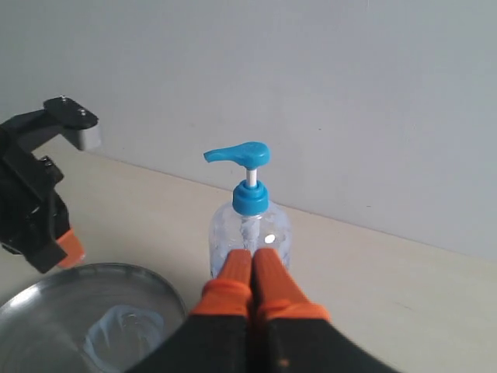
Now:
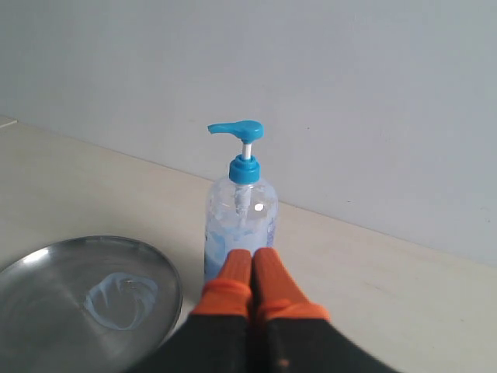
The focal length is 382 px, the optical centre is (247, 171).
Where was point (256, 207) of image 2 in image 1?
[267, 240]
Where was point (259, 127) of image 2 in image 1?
[264, 150]
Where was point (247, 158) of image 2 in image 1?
[252, 185]
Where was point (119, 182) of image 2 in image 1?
[117, 195]
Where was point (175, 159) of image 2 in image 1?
[175, 166]
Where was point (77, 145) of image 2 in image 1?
[70, 156]
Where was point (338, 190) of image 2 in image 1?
[355, 195]
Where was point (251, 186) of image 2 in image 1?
[259, 217]
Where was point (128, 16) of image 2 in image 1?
[111, 15]
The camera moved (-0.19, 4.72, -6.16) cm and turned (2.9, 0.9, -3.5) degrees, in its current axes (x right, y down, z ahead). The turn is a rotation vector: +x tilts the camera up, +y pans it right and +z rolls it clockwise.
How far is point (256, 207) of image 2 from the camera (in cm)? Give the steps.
In image 1: (267, 240)
Lens distortion: small
Without the rotation = (267, 240) rotated by (-2.9, -0.9, 3.5) degrees = (256, 261)
Parallax in y = 261 - 207 = 54 px
Pixels from centre = 261 - 171 = 90 px
Depth = (focal length * move down - pixels from centre * move ahead) / parallax = (382 * 4.72 - 90 * (-6.16)) / 54 = (1803.04 - (-554.4)) / 54 = 2357.44 / 54 = 43.7 cm
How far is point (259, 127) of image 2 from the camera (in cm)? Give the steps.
In image 1: (264, 150)
Lens distortion: small
Without the rotation = (264, 150) rotated by (-2.9, -0.9, 3.5) degrees = (259, 170)
Parallax in y = 170 - 127 = 43 px
Pixels from centre = 170 - 171 = -1 px
Depth = (focal length * move down - pixels from centre * move ahead) / parallax = (382 * 4.72 - (-1) * (-6.16)) / 43 = (1803.04 - 6.16) / 43 = 1796.88 / 43 = 41.8 cm
